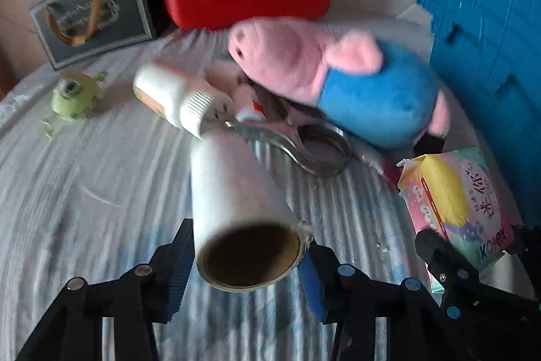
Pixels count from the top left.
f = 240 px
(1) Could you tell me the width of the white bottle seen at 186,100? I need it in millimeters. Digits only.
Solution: 48
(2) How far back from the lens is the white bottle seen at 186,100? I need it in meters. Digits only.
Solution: 0.189
